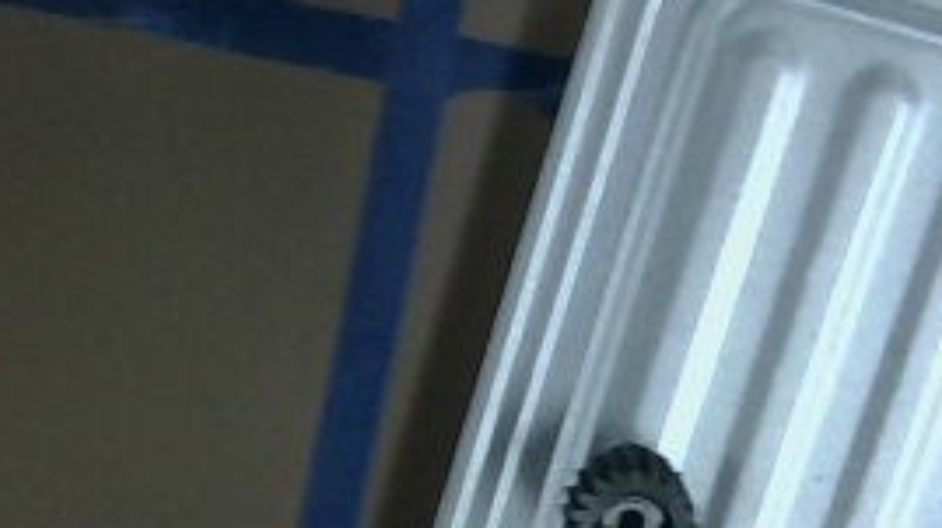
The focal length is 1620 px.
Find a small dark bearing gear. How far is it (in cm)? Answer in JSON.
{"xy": [632, 522], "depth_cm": 26.4}
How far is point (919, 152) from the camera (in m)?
0.262
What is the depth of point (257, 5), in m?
0.256
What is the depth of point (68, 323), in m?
0.266
